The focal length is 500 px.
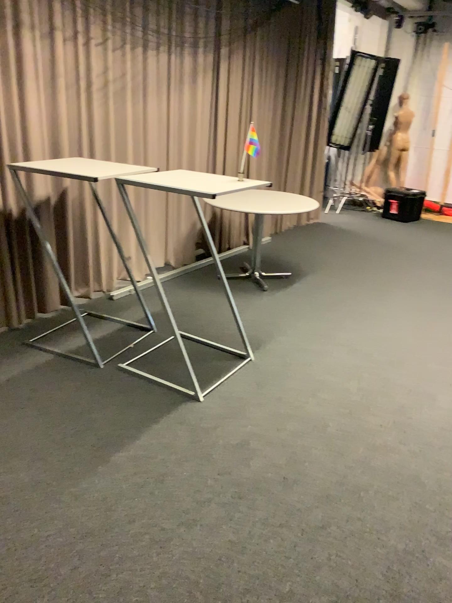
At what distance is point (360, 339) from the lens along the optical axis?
11.5 feet

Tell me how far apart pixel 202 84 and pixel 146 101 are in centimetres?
74

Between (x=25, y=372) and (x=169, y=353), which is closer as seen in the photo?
(x=25, y=372)

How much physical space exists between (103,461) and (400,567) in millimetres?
1230

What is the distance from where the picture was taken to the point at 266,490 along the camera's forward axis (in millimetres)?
2066

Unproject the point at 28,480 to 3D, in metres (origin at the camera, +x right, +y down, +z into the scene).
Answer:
(-0.80, 0.75, 2.03)

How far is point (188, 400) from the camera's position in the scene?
2652 millimetres

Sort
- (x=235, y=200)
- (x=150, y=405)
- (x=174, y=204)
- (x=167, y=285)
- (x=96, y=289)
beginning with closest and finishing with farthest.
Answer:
1. (x=150, y=405)
2. (x=235, y=200)
3. (x=96, y=289)
4. (x=167, y=285)
5. (x=174, y=204)

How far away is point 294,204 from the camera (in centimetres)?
314

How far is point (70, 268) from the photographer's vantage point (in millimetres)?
3648

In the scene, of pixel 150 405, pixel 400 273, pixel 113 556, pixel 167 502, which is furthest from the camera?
pixel 400 273

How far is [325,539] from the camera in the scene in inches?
72.6

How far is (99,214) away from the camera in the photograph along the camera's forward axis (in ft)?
12.3

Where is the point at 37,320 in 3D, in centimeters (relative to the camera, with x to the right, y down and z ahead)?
(-127, 17, 339)

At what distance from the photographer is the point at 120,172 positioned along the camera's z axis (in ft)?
8.23

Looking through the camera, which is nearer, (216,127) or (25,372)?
(25,372)

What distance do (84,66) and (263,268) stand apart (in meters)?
2.35

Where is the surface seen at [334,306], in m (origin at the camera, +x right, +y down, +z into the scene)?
(0.88, 0.09, 4.04)

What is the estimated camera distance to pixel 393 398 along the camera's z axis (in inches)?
110

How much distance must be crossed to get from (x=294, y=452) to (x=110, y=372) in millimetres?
1158

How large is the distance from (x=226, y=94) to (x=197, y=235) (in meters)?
1.33

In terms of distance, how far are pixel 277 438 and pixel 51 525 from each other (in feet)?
3.50

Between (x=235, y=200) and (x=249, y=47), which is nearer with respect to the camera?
(x=235, y=200)
